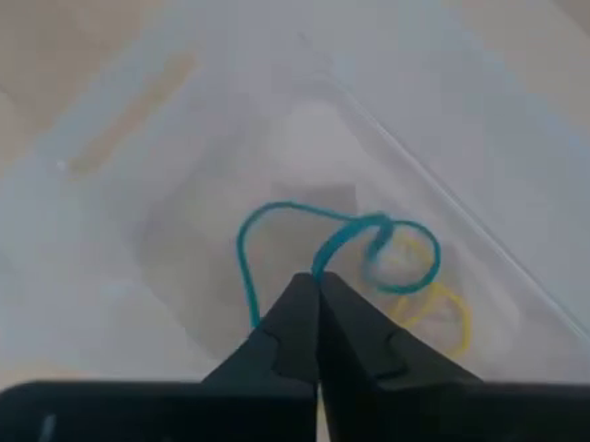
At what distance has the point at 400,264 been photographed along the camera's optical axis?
17.2cm

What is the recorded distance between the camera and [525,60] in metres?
0.171

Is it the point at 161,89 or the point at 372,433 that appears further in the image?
the point at 161,89

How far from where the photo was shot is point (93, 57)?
0.183 meters

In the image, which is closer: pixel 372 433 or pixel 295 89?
pixel 372 433

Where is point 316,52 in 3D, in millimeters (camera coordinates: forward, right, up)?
(176, 8, 68)

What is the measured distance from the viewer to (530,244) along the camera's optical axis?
0.560 ft

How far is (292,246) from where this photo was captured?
17.6 cm

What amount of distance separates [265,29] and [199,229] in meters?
0.086

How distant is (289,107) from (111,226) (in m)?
0.092

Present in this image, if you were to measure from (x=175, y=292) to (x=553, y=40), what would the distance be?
17.8 centimetres

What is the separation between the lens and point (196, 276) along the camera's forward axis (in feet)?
0.591

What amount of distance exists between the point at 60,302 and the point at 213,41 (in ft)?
0.433

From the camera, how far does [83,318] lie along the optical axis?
0.610 ft

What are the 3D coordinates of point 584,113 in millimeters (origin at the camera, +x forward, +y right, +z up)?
(170, 108, 40)

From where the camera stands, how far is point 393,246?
0.566ft

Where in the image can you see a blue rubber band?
(271, 246)
